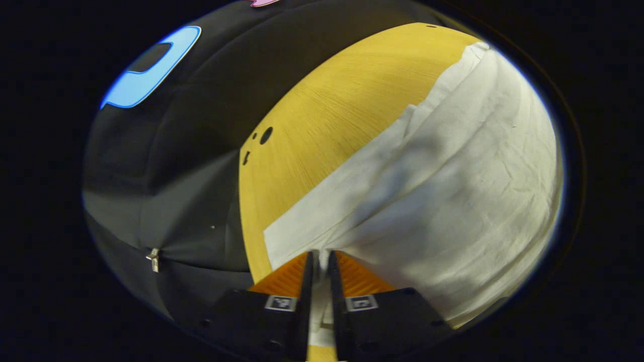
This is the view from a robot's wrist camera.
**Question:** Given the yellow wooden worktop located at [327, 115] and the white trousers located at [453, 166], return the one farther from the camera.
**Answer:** Farther: the yellow wooden worktop

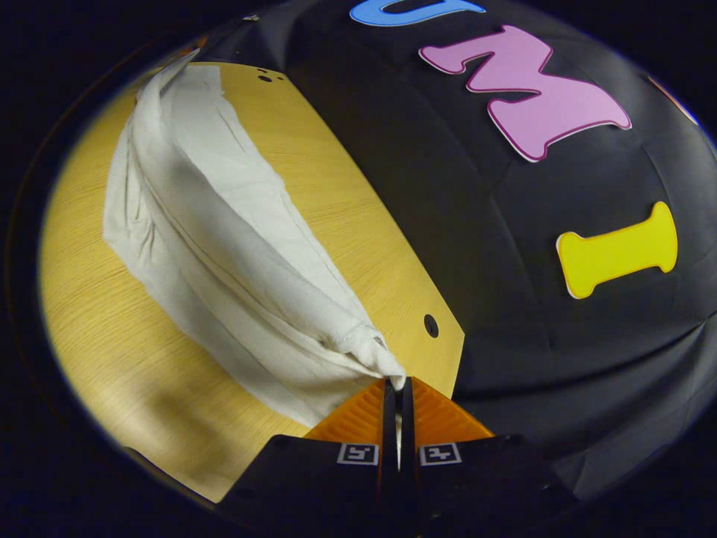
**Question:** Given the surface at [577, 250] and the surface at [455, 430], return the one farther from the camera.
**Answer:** Farther: the surface at [577, 250]

